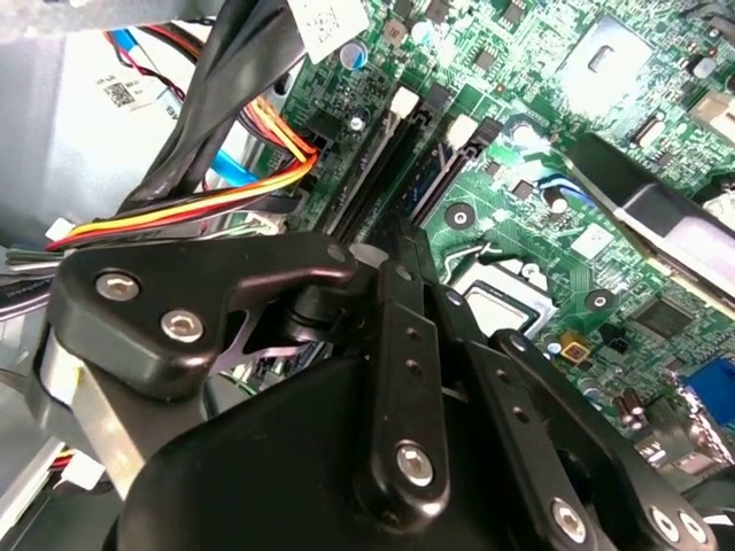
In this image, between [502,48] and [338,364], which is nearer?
[338,364]

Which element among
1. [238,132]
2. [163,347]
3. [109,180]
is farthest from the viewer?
[109,180]

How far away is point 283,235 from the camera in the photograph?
0.113 meters

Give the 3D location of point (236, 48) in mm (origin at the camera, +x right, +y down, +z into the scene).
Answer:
(-28, -47, 96)

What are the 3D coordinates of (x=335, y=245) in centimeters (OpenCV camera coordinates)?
(-0.8, -0.7, 12.2)

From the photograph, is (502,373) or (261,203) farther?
(261,203)

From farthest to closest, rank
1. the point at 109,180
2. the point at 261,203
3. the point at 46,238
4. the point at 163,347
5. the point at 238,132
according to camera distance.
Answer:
the point at 46,238 → the point at 109,180 → the point at 238,132 → the point at 261,203 → the point at 163,347

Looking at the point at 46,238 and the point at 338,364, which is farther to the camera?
the point at 46,238

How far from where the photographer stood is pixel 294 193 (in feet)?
0.514

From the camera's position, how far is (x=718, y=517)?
0.586 ft

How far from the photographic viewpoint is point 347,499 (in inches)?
2.47

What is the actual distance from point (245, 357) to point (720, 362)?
0.720ft

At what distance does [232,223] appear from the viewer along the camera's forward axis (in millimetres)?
164

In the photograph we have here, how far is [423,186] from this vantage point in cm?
16.9

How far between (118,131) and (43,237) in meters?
0.077

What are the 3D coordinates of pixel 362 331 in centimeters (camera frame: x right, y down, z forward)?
(-0.1, 1.4, 10.7)

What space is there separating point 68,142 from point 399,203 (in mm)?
150

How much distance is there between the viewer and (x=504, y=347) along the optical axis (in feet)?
0.392

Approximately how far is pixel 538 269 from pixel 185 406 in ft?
0.507

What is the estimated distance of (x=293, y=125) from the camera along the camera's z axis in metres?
0.168

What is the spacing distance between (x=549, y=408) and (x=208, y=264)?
0.273 feet

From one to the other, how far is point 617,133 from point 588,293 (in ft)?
0.228

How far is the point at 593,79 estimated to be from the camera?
0.152 meters
